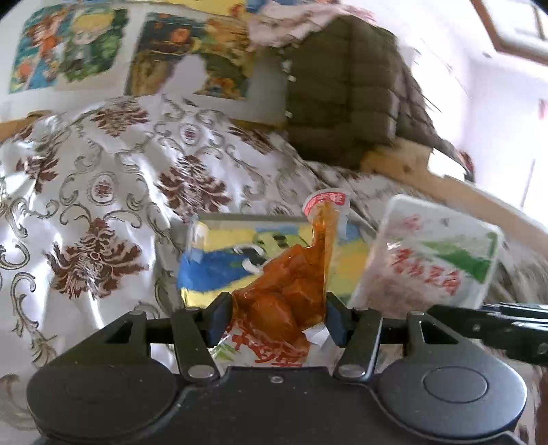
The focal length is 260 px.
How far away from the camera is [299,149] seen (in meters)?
0.87

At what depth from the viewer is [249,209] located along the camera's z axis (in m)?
0.56

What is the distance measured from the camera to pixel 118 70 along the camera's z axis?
0.69 m

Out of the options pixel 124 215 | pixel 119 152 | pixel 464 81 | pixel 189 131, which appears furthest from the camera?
pixel 464 81

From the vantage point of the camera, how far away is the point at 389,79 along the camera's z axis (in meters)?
0.66

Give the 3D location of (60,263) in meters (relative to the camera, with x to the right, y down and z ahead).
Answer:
(-0.290, 0.037, 0.250)

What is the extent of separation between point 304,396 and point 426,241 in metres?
0.16

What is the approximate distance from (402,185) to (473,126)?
266.2 cm

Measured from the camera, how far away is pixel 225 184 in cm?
56.4

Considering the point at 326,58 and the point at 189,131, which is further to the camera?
the point at 326,58

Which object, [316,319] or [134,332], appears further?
[316,319]

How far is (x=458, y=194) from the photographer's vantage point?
54.4cm

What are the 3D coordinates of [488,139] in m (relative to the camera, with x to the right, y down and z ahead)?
(2.352, -1.085, 1.979)

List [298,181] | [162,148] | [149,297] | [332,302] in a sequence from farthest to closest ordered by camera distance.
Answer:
[298,181], [162,148], [149,297], [332,302]

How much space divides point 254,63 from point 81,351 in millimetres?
1209

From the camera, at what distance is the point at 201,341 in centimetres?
7.4

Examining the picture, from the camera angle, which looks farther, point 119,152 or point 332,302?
point 119,152

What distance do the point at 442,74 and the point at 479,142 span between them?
1016mm

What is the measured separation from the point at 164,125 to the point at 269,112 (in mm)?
677

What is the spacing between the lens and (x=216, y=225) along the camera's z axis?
469mm

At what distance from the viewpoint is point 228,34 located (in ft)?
2.72

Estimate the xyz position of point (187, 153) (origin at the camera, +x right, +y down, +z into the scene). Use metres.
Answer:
(-0.211, -0.194, 0.553)

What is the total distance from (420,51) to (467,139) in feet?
5.37
